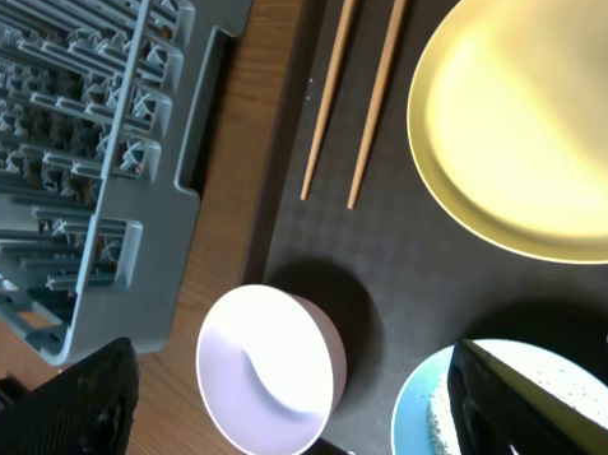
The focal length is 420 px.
**Does the blue bowl seen at (x=523, y=354) lie left or right of the jaws?**
right

**What's the fingertip-to-target distance if the target is the yellow plate seen at (x=553, y=100)?**
roughly 24 cm

**Along the approach direction, how far must the gripper still advance to reach the blue bowl seen at (x=523, y=354)?**
roughly 9 cm

